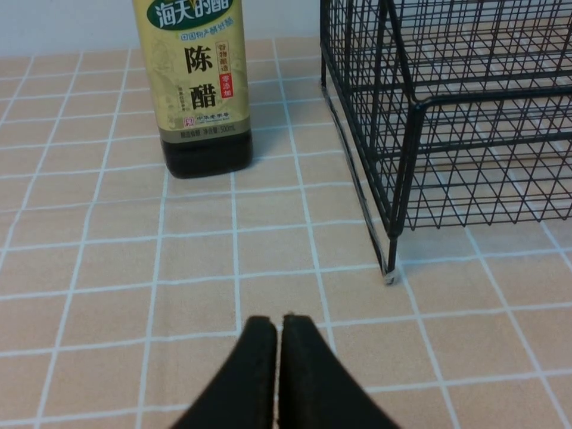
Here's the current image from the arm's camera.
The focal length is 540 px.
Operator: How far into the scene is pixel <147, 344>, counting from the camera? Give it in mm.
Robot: About 276 millimetres.
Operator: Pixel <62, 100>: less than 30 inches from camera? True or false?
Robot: True.
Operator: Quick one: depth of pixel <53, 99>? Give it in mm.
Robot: About 472 millimetres.
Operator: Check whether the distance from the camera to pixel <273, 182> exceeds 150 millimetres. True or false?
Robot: True.
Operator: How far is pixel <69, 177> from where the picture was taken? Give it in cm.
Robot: About 38.5 centimetres.
